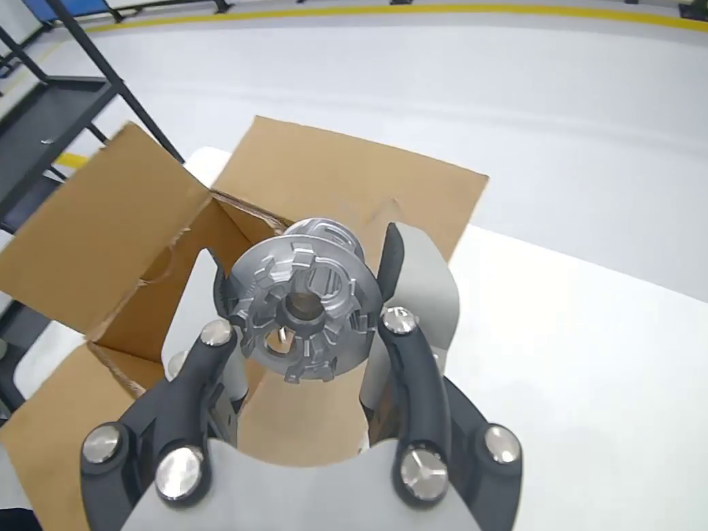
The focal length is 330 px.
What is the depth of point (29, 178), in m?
0.597
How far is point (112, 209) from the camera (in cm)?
36.0
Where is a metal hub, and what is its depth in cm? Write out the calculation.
Location: (307, 294)
Opposite edges: (274, 237), (335, 375)
Size in the image = √((335 − 274)² + (375 − 237)²) = 151 px
Actual size ≈ 5.3 cm
Distance = focal length × actual size / size in the image = 330 × 5.3 / 151 = 11.6 cm
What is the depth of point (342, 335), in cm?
11.2
